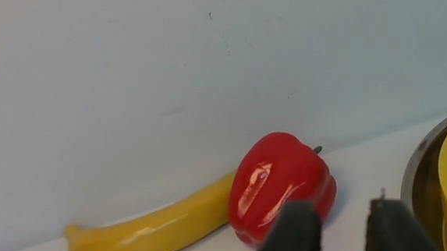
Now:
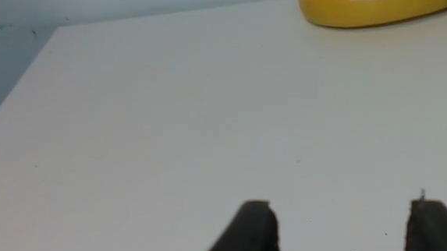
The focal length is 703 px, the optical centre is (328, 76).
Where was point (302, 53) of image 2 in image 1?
out of view
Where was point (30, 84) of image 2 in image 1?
out of view
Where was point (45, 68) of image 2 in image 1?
out of view
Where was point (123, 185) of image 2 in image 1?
out of view
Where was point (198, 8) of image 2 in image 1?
out of view
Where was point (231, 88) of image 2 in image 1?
out of view
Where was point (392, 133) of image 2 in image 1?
out of view
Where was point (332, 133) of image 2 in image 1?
out of view
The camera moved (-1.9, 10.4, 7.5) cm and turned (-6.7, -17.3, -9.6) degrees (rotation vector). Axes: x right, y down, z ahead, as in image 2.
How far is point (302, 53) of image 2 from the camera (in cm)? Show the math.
Match in image 1: out of view, so can't triangulate
Depth ≈ 49.3 cm
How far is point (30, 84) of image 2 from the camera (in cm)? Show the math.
Match in image 1: out of view, so can't triangulate
Depth ≈ 51.8 cm
